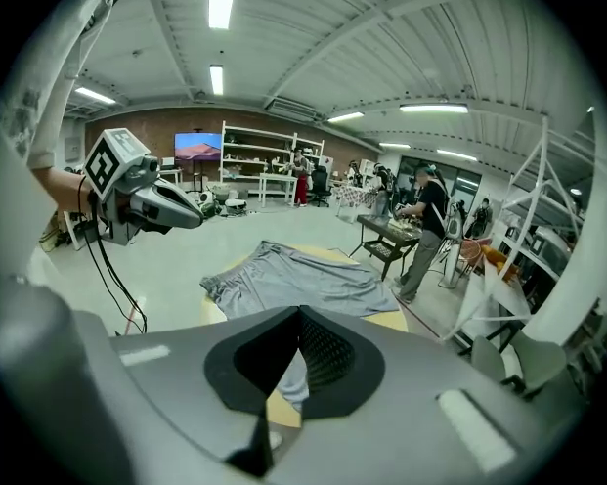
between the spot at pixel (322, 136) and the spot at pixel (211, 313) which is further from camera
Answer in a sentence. The spot at pixel (322, 136) is further away.
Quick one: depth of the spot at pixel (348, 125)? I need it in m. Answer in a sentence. It's 4.24 m away.
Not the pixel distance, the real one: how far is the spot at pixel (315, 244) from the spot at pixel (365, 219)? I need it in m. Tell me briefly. Approximately 0.91 m.
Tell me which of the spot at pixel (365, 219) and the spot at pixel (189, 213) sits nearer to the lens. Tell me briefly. Looks like the spot at pixel (189, 213).
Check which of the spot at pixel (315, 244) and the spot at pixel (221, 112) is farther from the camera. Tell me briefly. The spot at pixel (221, 112), by depth.
